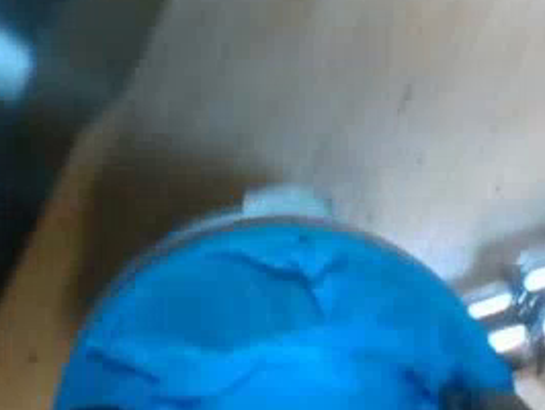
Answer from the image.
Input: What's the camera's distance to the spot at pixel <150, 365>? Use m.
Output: Estimated at 0.116 metres.
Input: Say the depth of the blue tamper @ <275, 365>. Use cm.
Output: 11.3 centimetres, roughly.
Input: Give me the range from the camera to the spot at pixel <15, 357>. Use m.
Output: It's about 0.216 metres away.
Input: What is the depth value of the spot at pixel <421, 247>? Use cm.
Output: 22.1 centimetres.
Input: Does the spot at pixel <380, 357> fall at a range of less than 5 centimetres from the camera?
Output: no
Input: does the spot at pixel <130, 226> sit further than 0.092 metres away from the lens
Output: yes
